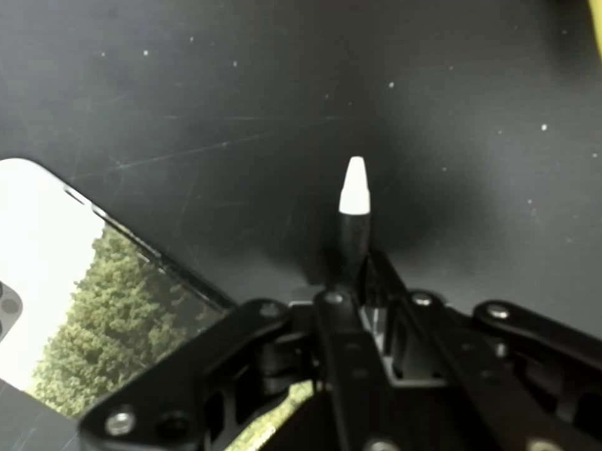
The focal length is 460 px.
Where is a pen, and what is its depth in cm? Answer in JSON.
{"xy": [353, 201], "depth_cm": 16.2}
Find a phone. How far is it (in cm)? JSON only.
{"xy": [41, 292], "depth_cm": 16.3}
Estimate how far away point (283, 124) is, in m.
0.157
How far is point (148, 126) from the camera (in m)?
0.156
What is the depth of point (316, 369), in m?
0.119
